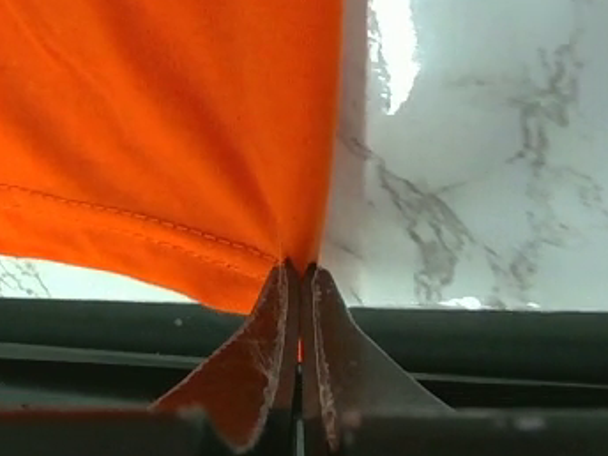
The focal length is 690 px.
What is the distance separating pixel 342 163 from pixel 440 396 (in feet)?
0.22

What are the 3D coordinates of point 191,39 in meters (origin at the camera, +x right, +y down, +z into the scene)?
(-0.023, -0.039, 0.140)

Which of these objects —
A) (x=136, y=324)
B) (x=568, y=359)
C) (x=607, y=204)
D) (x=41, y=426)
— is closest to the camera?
(x=41, y=426)

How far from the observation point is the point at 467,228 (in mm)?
143

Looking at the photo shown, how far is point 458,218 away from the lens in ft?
0.47

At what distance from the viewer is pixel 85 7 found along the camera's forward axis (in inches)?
5.66

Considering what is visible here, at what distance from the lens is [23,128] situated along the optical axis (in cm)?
16.6

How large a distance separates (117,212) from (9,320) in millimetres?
88

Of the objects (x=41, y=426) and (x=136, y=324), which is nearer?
(x=41, y=426)

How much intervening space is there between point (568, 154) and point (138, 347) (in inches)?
5.48

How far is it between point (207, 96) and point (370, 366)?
0.247ft

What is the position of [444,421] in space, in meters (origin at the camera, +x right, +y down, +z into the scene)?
(0.007, 0.010, 0.035)

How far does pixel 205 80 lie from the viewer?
0.14 m

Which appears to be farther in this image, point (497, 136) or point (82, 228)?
point (82, 228)

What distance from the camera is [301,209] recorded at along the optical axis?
0.493 feet

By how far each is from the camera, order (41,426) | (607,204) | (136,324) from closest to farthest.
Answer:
1. (41,426)
2. (607,204)
3. (136,324)

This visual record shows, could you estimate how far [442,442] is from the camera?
0.03 m

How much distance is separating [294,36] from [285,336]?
5.9 centimetres

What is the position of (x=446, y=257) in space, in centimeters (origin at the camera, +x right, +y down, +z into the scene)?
(3.1, 0.6, 14.9)

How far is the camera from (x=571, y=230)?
135 millimetres

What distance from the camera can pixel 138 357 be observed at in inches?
8.46

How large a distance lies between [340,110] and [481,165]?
30 millimetres

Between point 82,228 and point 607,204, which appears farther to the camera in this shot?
point 82,228
